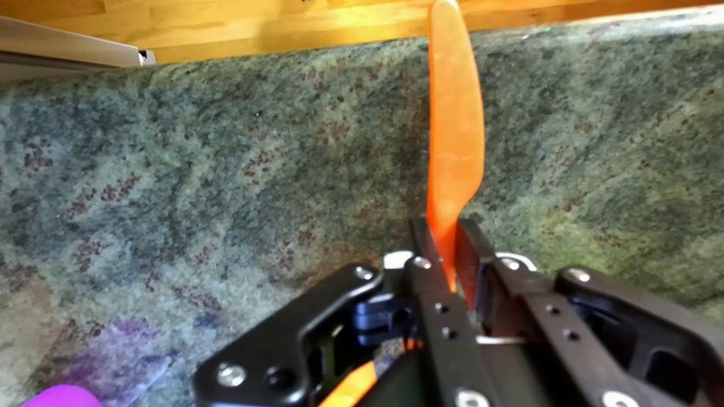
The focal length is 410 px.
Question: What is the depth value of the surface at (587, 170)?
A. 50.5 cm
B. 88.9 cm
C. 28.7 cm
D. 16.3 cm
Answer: C. 28.7 cm

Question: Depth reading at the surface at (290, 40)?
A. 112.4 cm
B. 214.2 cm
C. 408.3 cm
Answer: A. 112.4 cm

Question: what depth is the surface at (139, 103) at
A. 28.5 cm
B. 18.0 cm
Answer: A. 28.5 cm

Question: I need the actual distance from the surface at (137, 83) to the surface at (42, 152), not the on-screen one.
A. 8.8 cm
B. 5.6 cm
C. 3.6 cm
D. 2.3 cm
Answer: A. 8.8 cm

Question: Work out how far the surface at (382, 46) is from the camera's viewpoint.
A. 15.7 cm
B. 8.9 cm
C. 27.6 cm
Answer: C. 27.6 cm

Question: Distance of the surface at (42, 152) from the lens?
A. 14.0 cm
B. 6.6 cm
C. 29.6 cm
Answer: C. 29.6 cm

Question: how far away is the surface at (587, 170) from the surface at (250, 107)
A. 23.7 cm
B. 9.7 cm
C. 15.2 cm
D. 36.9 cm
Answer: A. 23.7 cm

